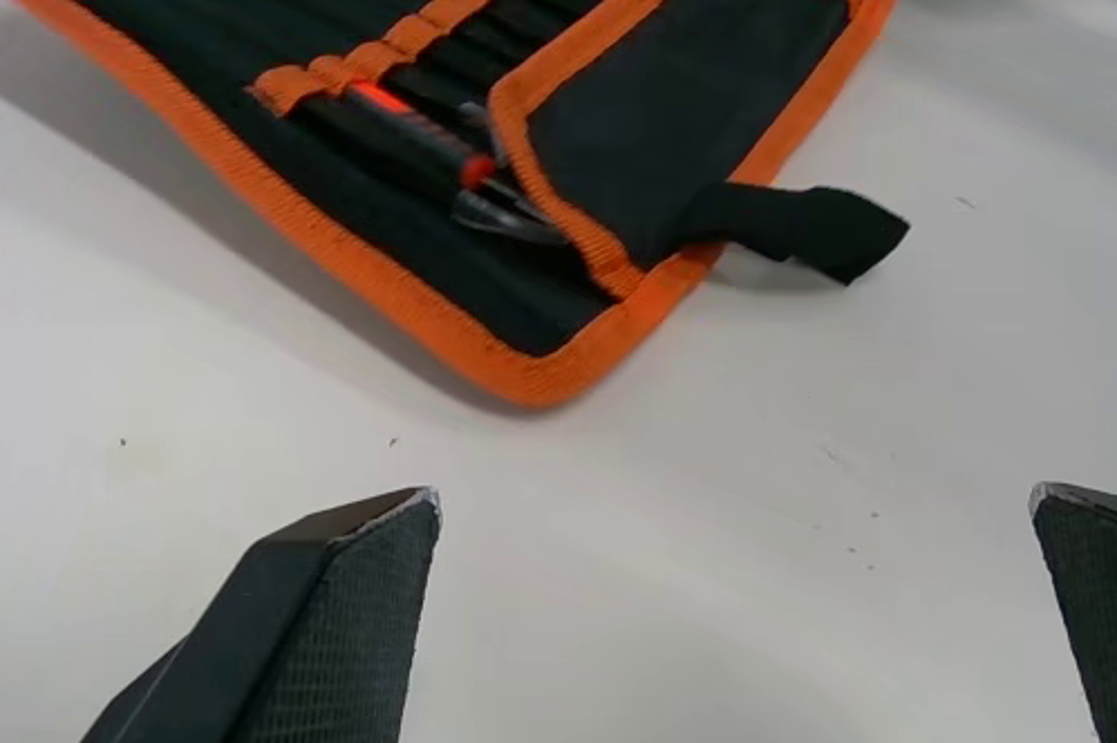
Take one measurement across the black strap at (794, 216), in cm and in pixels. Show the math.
Real span ≈ 1.6 cm
Opposite edges: (784, 260), (800, 191)
Apparent span = √((800 - 784)² + (260 - 191)²) = 71 px
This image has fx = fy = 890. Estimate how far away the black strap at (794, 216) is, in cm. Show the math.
Distance from the camera = focal length · real span / apparent span = 890 · 1.6 / 71 = 20.1 cm
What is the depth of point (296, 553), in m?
0.073
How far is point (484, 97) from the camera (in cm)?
20.7
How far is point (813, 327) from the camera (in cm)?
20.3
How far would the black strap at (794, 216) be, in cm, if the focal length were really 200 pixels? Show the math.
Distance from the camera = focal length · real span / apparent span = 200 · 1.6 / 71 = 4.5 cm
